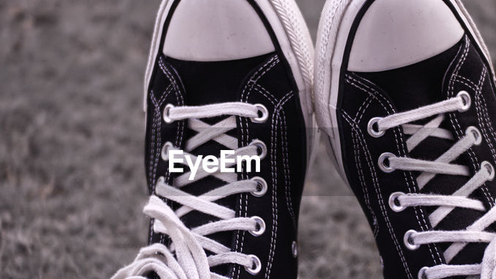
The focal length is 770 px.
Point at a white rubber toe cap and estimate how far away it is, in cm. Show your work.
Pixel: (403, 30)
Edge pixels: (348, 56), (449, 9)
Size in pixels = sqrt((449 - 348)^2 + (56 - 9)^2) = 111 px
Real size: about 6.6 cm
Distance = focal length * real size / size in pixels = 770 * 6.6 / 111 = 45.8 cm
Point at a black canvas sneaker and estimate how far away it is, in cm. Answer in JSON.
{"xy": [237, 145], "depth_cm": 46.6}
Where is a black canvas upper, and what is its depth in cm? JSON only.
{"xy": [273, 170], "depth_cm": 46.2}
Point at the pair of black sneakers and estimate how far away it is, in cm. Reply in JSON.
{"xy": [371, 130], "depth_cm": 45.8}
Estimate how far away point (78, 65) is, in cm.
60.7
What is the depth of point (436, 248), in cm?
41.9
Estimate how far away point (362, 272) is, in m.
0.505
